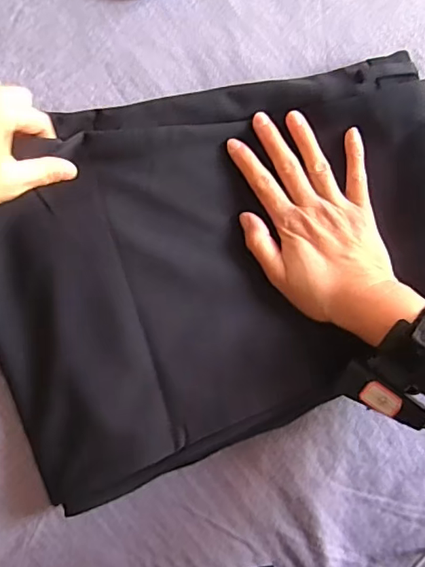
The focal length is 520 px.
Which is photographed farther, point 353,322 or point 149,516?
point 149,516

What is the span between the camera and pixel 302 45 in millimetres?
427

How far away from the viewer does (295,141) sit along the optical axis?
403mm

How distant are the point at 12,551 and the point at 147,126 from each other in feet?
1.17

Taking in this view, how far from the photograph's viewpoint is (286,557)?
17.27 inches

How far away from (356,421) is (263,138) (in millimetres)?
245

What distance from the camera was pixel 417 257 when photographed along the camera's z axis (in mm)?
398

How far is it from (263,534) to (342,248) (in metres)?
0.24

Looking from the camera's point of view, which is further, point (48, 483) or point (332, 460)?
point (332, 460)

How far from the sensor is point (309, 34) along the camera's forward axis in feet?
1.40

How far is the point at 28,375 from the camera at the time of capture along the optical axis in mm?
399

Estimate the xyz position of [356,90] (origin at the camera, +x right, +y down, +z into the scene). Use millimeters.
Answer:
(113, -152, 397)

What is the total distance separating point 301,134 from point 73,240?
0.640ft

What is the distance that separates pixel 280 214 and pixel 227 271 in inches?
2.40

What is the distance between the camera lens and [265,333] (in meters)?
0.40

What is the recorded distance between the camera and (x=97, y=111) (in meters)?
0.40

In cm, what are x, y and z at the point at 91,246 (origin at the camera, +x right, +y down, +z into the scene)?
(-9.2, -2.8, 39.4)

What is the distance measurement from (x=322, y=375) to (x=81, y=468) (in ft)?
0.63

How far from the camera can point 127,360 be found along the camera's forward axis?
39.4 cm

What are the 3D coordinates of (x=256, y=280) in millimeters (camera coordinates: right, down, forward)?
(35, -3, 407)

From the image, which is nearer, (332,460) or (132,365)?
(132,365)
